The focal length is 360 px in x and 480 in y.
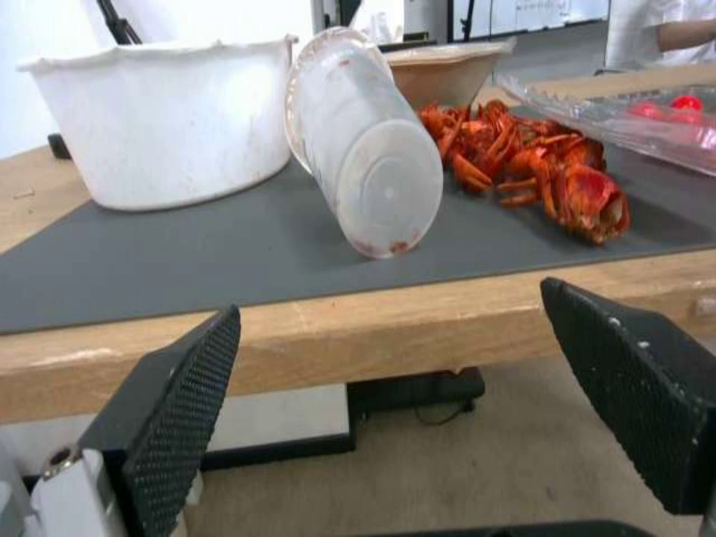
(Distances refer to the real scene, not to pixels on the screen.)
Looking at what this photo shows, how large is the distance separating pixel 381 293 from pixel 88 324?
0.143m

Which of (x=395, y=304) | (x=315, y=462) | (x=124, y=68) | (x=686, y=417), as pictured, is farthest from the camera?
(x=315, y=462)

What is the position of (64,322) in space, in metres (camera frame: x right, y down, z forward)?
(-0.144, 0.019, 0.175)

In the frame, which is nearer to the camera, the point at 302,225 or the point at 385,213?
the point at 385,213

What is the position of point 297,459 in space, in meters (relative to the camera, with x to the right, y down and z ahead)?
(-0.177, 0.417, 1.055)

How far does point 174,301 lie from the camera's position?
0.592 feet

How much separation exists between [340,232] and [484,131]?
125 millimetres

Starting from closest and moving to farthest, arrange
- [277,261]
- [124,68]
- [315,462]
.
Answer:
1. [277,261]
2. [124,68]
3. [315,462]

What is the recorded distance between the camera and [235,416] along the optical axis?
1029mm

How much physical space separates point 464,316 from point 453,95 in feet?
1.026

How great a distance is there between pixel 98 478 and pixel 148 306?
0.129 meters

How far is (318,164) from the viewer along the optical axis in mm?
201

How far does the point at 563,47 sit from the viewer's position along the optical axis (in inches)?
95.41

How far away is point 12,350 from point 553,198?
272 mm

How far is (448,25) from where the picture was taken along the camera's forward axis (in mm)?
2272

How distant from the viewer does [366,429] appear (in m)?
1.109

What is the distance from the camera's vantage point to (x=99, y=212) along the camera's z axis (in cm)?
30.4

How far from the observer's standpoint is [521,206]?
0.226 m

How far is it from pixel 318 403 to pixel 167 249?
84.5 centimetres

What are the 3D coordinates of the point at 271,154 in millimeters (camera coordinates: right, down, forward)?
(-78, -79, 325)

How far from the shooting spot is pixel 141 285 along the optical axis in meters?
0.197

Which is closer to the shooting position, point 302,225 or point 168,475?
point 168,475
